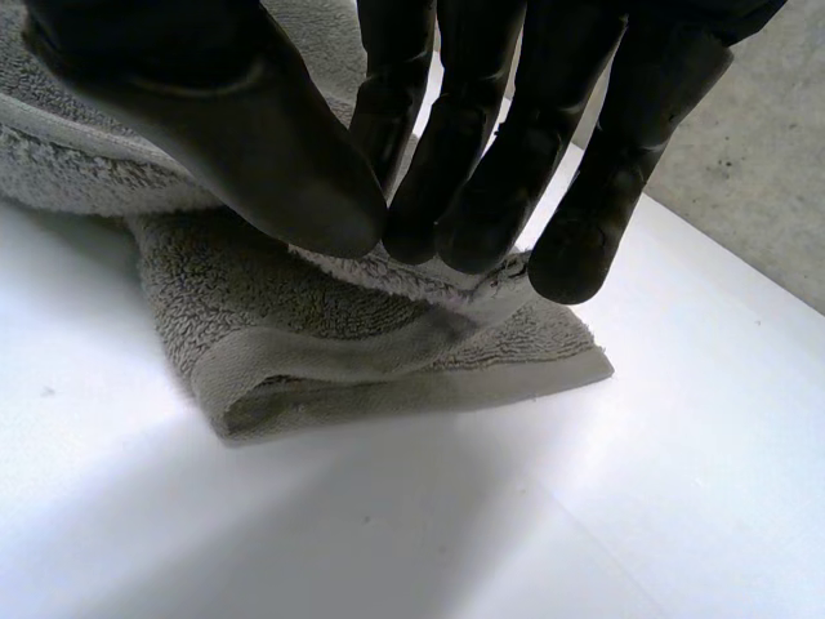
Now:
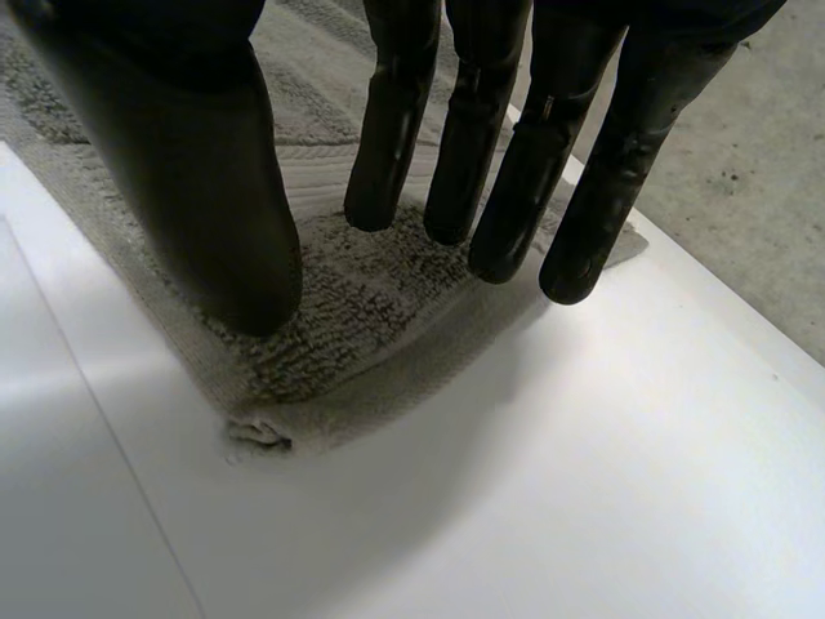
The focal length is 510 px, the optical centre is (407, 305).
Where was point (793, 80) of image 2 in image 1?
[768, 82]
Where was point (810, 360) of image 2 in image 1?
[804, 307]
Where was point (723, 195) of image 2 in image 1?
[721, 179]
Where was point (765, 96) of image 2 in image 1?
[746, 96]
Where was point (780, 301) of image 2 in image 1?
[777, 261]
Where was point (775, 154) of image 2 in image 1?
[760, 142]
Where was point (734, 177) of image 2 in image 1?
[728, 164]
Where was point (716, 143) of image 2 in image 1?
[710, 137]
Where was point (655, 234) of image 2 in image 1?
[667, 217]
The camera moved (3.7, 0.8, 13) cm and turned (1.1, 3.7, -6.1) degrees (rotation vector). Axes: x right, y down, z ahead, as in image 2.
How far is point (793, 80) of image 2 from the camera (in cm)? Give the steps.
In image 1: (768, 82)
Lens distortion: small
Corrected for the turn = (768, 82) rotated by (-1.1, -3.7, 6.1) degrees = (738, 139)
Disparity in y = 139 - 80 = 59 px
Pixels from centre = 139 - 305 = -166 px
Depth = (focal length * move down - pixels from centre * move ahead) / disparity = (510 * 0.8 - (-166) * 13) / 59 = (408 - (-2158)) / 59 = 2566 / 59 = 43.5 cm
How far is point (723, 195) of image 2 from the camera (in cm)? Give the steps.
In image 1: (721, 179)
Lens distortion: small
Corrected for the turn = (721, 179) rotated by (-1.1, -3.7, 6.1) degrees = (687, 225)
Disparity in x = 687 - 723 = -36 px
Pixels from centre = 687 - 407 = 280 px
Depth = (focal length * move right - pixels from centre * move ahead) / disparity = (510 * 3.7 - 280 * 13) / (-36) = (1887 - 3640) / (-36) = -1753 / (-36) = 48.7 cm
